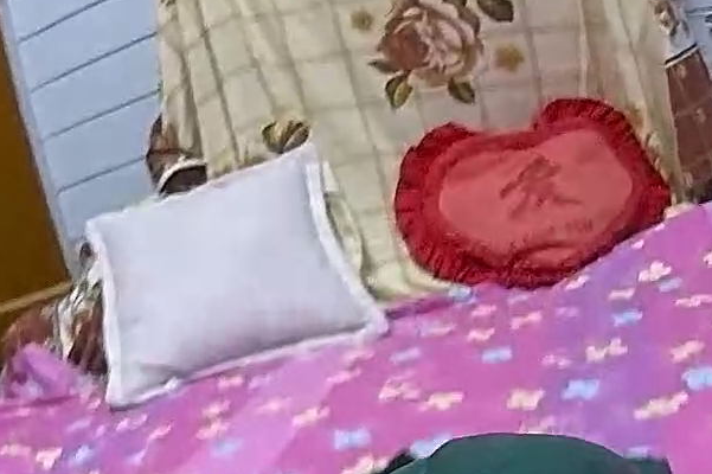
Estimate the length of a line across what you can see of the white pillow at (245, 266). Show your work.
Physical span ≈ 38.5 cm
Edge pixels: (103, 307), (337, 240)
Apparent span = √((337 - 103)² + (307 - 240)²) = 243 px
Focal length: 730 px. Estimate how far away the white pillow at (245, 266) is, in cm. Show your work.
Distance from the camera = focal length × physical span / apparent span = 730 × 38.5 / 243 = 115.7 cm
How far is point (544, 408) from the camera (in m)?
0.63
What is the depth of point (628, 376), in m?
0.64
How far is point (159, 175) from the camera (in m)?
1.19
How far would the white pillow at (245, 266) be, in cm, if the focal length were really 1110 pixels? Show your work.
Distance from the camera = focal length × physical span / apparent span = 1110 × 38.5 / 243 = 175.9 cm
